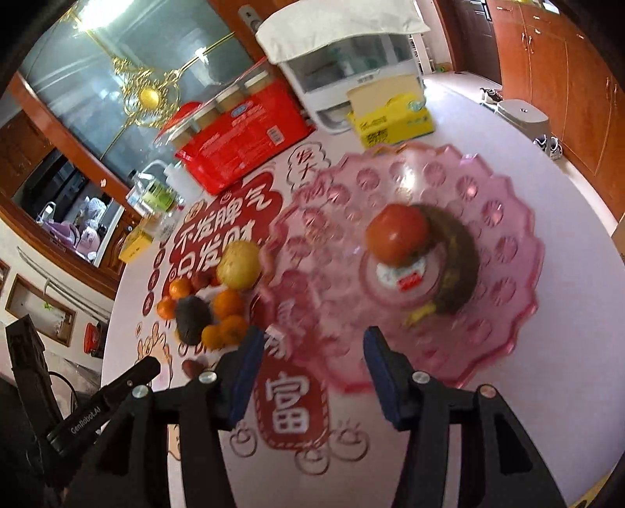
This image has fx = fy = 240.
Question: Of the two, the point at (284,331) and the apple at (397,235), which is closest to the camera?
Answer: The apple at (397,235) is nearer.

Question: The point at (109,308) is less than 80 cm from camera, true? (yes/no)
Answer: No

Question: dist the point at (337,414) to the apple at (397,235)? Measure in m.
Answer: Looks like 0.185 m.

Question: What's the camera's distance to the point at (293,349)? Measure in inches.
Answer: Maybe 10.3 in.

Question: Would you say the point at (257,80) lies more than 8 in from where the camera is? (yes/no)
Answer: Yes

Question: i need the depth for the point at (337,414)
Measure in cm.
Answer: Maybe 20.6 cm.

